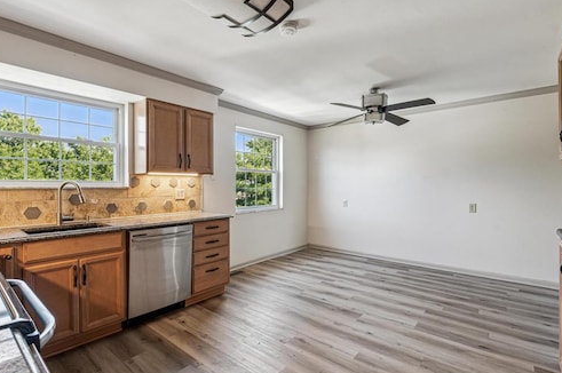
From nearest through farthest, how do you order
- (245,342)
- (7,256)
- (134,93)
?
(7,256) → (245,342) → (134,93)

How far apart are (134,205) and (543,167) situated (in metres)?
4.92

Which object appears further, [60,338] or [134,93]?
[134,93]

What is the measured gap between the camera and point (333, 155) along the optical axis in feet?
18.6

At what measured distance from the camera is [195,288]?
3195 millimetres

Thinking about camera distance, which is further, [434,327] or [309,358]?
[434,327]

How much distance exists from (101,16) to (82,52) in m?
0.64

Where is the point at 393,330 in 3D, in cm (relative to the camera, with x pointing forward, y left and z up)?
(267, -99, -127)

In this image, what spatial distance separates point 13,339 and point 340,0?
2.30m

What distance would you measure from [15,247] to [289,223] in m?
4.06

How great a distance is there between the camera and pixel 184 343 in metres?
2.44

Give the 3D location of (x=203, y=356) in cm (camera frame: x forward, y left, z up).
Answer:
(227, 59, -129)

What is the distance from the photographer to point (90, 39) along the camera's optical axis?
100 inches

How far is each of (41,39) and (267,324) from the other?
310 centimetres

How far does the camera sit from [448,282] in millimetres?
3956

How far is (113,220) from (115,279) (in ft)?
2.22

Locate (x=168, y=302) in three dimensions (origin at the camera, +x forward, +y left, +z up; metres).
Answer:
(2.94, 1.11, -1.15)

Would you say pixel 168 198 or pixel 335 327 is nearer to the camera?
pixel 335 327

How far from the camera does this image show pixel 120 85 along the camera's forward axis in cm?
292

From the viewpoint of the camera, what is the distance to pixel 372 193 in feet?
17.0

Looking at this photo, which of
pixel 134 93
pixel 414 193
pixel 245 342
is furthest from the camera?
pixel 414 193

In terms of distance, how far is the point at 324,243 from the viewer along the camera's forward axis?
19.0ft

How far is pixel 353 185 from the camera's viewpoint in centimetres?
541
